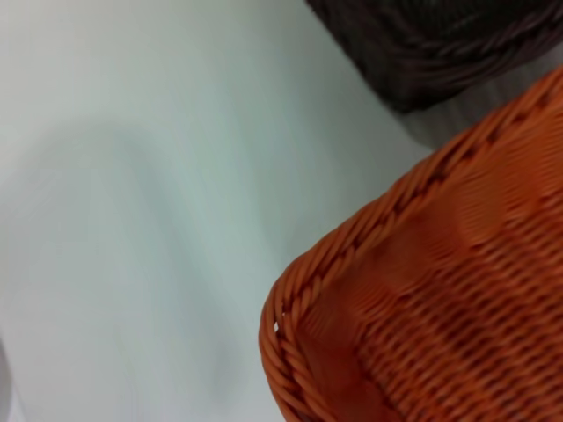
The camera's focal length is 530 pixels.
how far the point at (325, 201) from the point at (306, 197)
Give it in centimetres. Format: JSON
Answer:
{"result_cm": 1}
Locate the orange basket and estimate the distance from the camera (centimetres). Format: JSON
Answer:
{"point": [440, 300], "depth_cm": 27}
Tell me the distance from the viewpoint to the point at (98, 101). Give it in centimetres. Format: JSON
Answer:
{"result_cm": 31}
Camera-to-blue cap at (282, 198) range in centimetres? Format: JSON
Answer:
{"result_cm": null}
